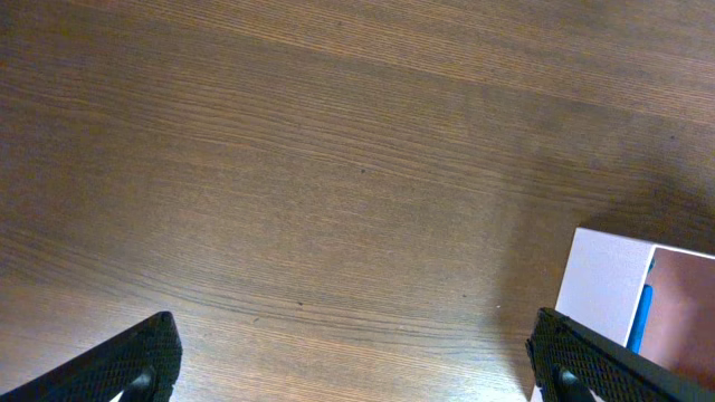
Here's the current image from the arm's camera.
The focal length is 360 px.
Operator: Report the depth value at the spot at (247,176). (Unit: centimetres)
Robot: ~35.3cm
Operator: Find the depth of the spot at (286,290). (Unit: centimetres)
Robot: ~36.0cm
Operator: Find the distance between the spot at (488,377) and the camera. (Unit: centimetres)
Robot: ~36.8cm
